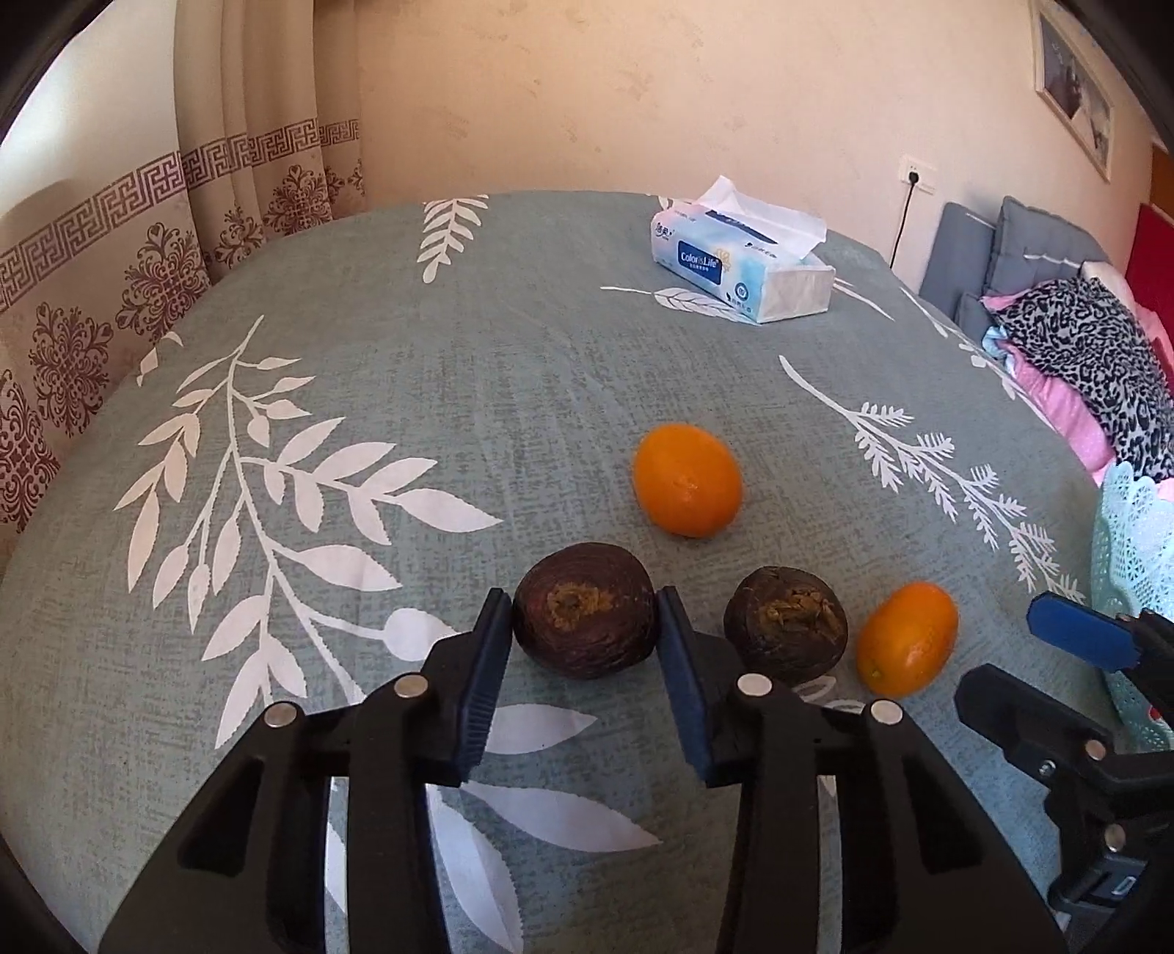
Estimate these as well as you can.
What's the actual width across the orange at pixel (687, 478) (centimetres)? 4.2 centimetres
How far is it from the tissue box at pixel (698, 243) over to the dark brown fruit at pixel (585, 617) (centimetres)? 28.6 centimetres
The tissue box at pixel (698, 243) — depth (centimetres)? 28.8 centimetres
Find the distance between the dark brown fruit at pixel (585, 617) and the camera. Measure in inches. 4.4 inches
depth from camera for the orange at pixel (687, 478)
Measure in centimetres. 15.0 centimetres
